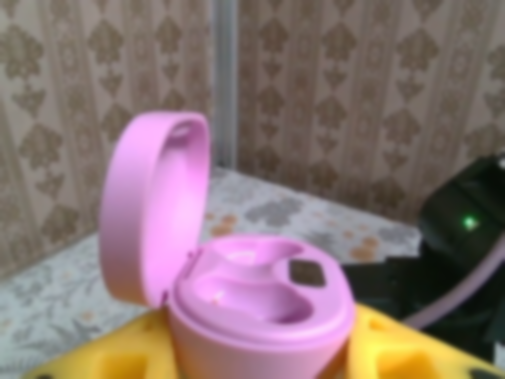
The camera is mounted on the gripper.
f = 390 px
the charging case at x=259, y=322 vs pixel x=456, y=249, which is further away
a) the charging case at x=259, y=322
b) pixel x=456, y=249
b
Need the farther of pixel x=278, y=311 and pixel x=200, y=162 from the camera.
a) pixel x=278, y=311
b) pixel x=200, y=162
b
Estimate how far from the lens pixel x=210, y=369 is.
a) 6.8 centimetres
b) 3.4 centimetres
a
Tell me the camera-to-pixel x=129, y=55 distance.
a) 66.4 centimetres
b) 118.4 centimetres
a
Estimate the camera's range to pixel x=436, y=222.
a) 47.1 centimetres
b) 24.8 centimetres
b
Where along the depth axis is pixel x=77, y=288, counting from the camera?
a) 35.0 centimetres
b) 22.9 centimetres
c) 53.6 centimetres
c
